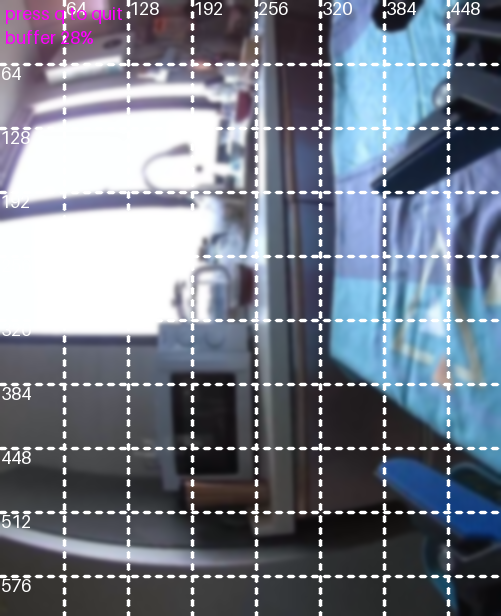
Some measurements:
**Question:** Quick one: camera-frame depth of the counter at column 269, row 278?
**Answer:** 692 millimetres.

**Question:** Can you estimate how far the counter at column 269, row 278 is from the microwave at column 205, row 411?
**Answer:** 374 millimetres.

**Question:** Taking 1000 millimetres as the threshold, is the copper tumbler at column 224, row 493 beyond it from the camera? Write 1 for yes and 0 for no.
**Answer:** 0

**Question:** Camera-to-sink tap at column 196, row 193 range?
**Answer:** 1266 millimetres.

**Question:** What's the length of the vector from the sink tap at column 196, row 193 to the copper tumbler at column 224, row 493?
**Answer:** 1092 millimetres.

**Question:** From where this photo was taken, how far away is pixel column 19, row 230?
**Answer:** 1343 millimetres.

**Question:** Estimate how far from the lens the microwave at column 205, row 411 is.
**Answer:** 795 millimetres.

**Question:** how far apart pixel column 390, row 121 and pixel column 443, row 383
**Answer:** 318 millimetres.

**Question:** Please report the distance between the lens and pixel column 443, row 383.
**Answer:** 249 millimetres.

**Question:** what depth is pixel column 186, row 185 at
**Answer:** 1362 millimetres.

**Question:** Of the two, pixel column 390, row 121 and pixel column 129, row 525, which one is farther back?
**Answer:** Pixel column 129, row 525.

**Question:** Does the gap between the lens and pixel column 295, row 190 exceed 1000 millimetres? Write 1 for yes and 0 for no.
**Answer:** 0

